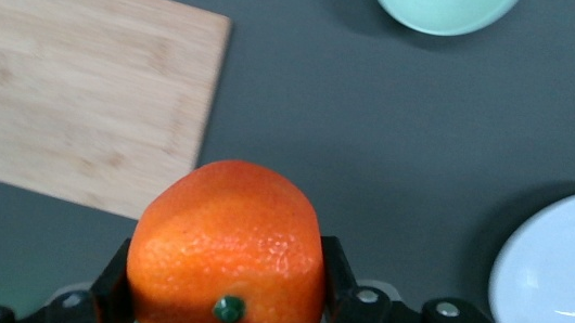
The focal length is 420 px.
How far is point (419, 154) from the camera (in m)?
0.439
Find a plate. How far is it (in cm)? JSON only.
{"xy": [546, 279], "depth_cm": 45.7}
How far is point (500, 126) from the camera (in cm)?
42.7
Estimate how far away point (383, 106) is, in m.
0.428
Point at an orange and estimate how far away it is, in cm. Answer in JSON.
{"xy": [226, 259], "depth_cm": 11.5}
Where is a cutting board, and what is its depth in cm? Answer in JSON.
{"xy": [62, 84], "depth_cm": 42.6}
